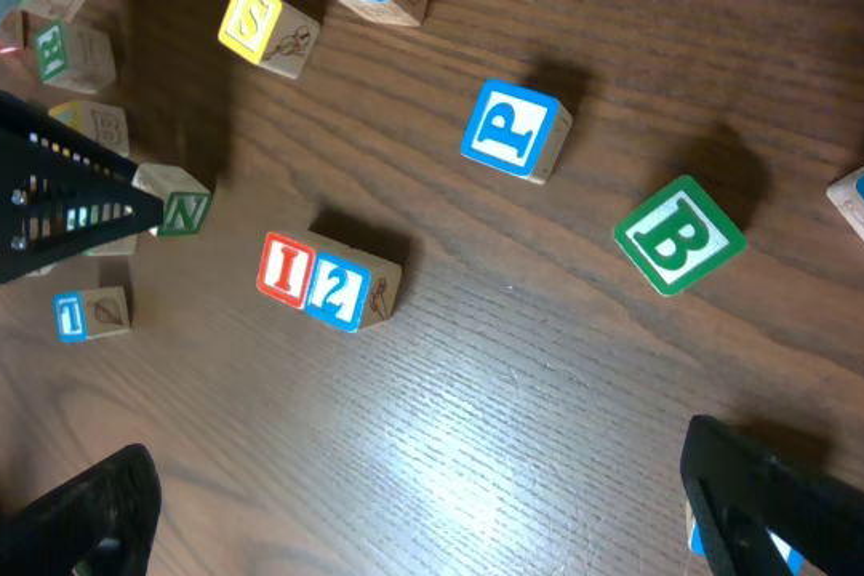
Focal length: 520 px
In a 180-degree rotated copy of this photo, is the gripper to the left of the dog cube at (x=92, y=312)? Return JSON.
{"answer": "yes"}
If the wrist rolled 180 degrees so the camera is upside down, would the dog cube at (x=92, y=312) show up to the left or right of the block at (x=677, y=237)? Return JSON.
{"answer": "right"}
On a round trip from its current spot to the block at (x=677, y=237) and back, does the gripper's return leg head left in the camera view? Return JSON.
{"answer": "yes"}
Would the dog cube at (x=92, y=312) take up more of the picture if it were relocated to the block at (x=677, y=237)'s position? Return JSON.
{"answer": "yes"}
